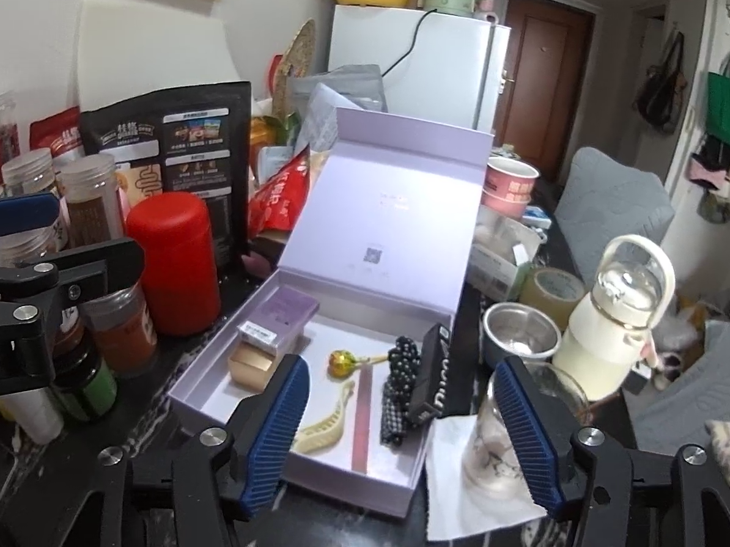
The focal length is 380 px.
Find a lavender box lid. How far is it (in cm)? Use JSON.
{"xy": [391, 209], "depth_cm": 47.7}
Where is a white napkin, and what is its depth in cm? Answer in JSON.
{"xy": [459, 510], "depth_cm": 27.0}
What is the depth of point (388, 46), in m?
0.93
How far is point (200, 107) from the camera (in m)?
0.39
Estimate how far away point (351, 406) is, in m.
0.35
